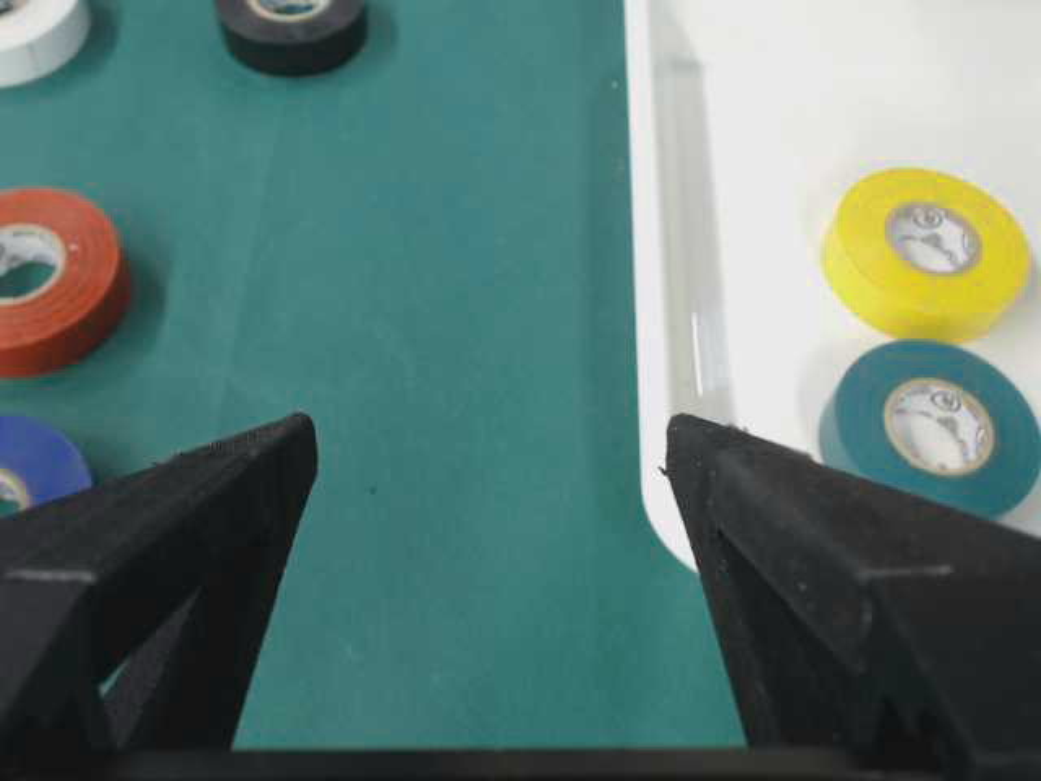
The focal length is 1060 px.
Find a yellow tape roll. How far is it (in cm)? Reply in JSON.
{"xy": [927, 256], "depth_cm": 40.6}
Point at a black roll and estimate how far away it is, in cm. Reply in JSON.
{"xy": [277, 36], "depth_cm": 44.6}
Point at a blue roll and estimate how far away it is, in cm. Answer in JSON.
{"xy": [923, 418], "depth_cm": 36.7}
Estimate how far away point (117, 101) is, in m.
0.444
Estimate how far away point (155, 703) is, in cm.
11.8
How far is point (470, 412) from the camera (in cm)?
37.1
